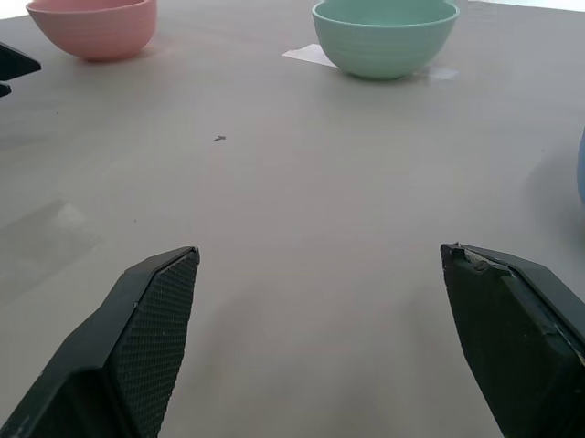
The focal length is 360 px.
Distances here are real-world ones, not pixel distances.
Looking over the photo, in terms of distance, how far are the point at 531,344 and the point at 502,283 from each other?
13 mm

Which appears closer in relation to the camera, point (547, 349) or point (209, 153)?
point (547, 349)

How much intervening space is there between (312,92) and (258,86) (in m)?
0.052

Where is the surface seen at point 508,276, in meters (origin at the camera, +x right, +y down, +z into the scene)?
(0.045, 0.012, 0.073)

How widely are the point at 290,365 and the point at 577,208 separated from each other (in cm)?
17.7

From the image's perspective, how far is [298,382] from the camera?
0.328 ft

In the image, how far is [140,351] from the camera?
0.065 metres

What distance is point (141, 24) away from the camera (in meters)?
0.376

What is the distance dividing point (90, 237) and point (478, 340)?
17.7cm

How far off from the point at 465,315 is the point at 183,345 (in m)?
0.069

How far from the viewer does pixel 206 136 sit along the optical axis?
25.7cm

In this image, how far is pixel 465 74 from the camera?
33.4 cm

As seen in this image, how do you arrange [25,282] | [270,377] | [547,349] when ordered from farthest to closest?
[25,282], [270,377], [547,349]

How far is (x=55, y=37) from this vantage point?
1.145 feet

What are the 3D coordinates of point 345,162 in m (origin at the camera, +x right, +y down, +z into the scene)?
(0.036, -0.034, 0.223)

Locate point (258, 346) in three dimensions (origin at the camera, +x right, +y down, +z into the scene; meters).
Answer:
(-0.009, 0.039, 0.111)

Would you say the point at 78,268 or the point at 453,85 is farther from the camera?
the point at 453,85

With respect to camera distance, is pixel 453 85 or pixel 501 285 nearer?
pixel 501 285

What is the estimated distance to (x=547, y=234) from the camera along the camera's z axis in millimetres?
171

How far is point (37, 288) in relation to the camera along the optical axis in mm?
159

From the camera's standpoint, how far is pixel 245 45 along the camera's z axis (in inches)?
16.81

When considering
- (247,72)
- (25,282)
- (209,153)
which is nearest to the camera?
(25,282)

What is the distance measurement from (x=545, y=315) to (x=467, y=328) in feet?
0.081
